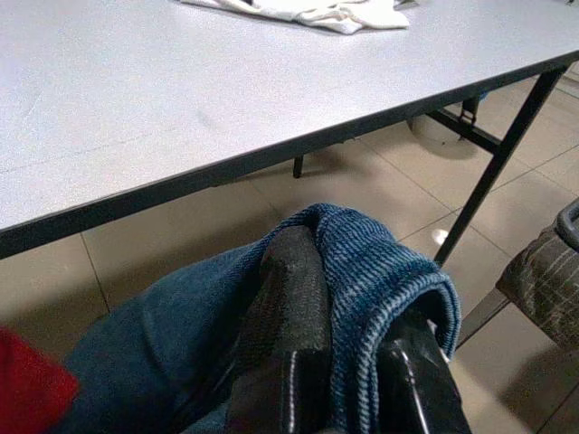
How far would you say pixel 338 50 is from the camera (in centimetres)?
32.4

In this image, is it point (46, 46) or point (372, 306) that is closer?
point (372, 306)

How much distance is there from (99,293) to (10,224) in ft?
2.819

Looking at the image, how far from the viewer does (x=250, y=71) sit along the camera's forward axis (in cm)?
27.5

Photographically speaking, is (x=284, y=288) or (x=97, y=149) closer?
(x=284, y=288)

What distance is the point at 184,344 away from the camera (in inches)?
5.00

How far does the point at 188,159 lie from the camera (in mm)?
195

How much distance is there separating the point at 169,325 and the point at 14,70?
0.733 ft

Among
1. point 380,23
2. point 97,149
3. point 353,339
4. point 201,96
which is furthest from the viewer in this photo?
point 380,23

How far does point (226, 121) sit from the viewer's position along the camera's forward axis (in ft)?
0.735

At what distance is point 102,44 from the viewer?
0.923 feet

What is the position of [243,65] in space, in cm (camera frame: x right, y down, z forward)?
(-3.8, -12.4, 28.3)

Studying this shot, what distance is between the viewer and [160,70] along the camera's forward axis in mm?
262

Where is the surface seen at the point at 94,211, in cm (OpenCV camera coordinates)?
(-9.4, -0.6, 17.2)

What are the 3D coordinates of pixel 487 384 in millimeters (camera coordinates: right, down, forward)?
(464, 385, 865)

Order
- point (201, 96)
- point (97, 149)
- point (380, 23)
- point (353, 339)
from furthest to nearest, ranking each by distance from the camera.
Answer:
point (380, 23) > point (201, 96) > point (97, 149) > point (353, 339)

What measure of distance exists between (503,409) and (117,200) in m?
0.970

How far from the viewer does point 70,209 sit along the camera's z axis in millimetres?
162

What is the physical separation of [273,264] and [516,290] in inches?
28.25

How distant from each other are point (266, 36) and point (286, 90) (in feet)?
0.342

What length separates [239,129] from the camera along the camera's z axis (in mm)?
220

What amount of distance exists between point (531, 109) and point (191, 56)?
0.628 meters
